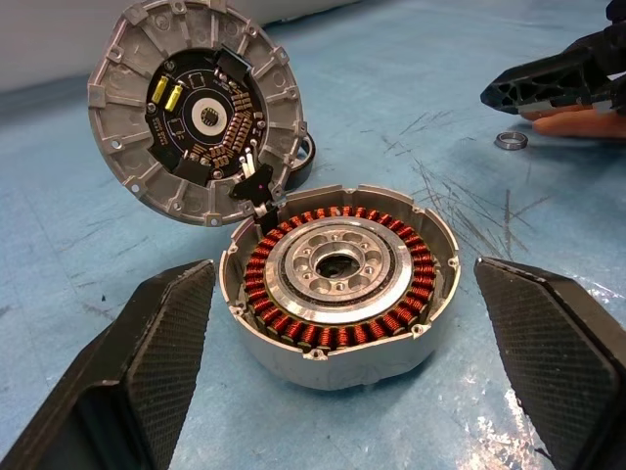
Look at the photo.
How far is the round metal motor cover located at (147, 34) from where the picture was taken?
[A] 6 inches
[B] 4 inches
A
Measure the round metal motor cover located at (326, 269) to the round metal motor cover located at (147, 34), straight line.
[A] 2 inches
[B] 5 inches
B
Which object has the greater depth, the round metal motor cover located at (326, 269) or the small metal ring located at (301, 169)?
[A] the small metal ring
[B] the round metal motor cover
A
